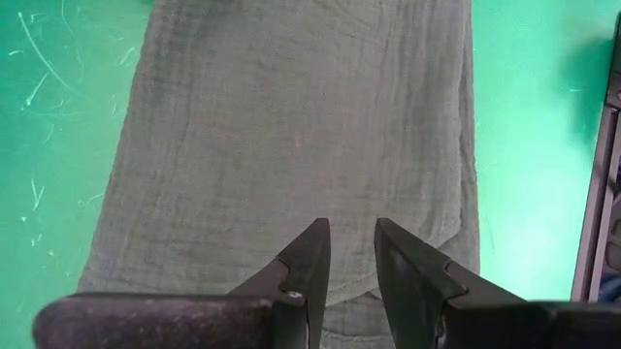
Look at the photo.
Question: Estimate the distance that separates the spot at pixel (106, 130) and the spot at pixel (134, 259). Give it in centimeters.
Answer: Approximately 7.5 cm

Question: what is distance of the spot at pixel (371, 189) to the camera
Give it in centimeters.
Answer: Approximately 19.0 cm

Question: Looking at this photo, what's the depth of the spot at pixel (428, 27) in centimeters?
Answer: Approximately 21.8 cm

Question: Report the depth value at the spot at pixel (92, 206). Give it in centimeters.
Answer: Approximately 17.0 cm

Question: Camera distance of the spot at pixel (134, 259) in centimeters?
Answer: Approximately 16.0 cm

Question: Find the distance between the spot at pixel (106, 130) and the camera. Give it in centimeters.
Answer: Approximately 17.6 cm

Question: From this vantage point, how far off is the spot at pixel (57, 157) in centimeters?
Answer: Approximately 17.1 cm

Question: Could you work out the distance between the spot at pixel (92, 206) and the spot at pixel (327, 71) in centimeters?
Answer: Approximately 15.7 cm

